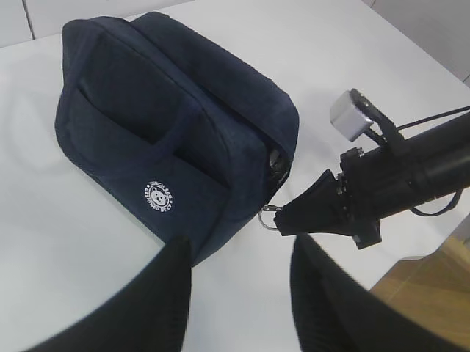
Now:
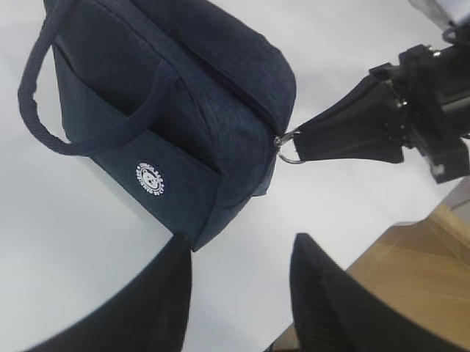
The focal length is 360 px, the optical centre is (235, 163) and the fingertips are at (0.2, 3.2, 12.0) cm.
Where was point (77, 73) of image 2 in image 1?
[93, 103]
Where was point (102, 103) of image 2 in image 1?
[119, 130]
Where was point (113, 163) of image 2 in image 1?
[120, 183]
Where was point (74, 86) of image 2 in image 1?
[89, 114]
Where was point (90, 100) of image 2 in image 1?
[106, 127]
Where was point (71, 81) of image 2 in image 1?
[85, 110]
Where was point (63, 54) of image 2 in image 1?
[79, 86]
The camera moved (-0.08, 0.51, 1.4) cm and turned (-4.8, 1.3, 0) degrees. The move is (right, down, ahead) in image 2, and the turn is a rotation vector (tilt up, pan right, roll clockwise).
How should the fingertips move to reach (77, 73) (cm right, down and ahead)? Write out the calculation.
Same point in image 1: (93, 103)
Lens distortion: small
With the camera's turn undone = (93, 103) rotated by (4.8, -1.3, 0) degrees = (81, 71)
Shift in x = 81 - 77 = 4 px, too small to triangulate
Depth by eye ≈ 30.7 cm
Right of the camera ≈ -13.3 cm
Down from the camera ≈ -7.6 cm
Offset = (right, down, depth) - fingertips = (-13.3, -7.6, 30.7) - (0.2, 3.2, 12.0) = (-13.5, -10.8, 18.7) cm
Is that point where the fingertips would close? no
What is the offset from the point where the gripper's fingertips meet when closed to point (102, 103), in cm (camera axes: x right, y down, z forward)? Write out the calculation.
Same point in image 1: (119, 130)
Lens distortion: small
With the camera's turn undone = (119, 130) rotated by (4.8, -1.3, 0) degrees = (109, 99)
Shift in x = 109 - 102 = 7 px, too small to triangulate
Depth by eye ≈ 30.4 cm
Right of the camera = (x - centre x) · depth / focal length = (102 - 235) · 30.4 / 360 = -11.2 cm
Down from the camera = (y - centre y) · depth / focal length = (103 - 163) · 30.4 / 360 = -5.1 cm
Offset = (right, down, depth) - fingertips = (-11.2, -5.1, 30.4) - (0.2, 3.2, 12.0) = (-11.4, -8.3, 18.4) cm
Is that point where the fingertips would close? no
